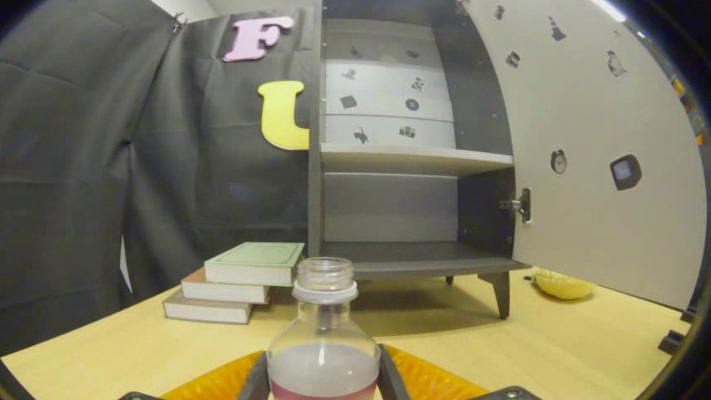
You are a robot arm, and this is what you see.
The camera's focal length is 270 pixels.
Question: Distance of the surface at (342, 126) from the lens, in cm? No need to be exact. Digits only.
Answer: 70

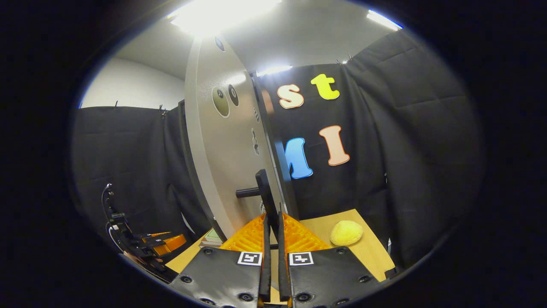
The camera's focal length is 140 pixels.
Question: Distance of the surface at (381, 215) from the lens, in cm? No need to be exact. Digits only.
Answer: 68

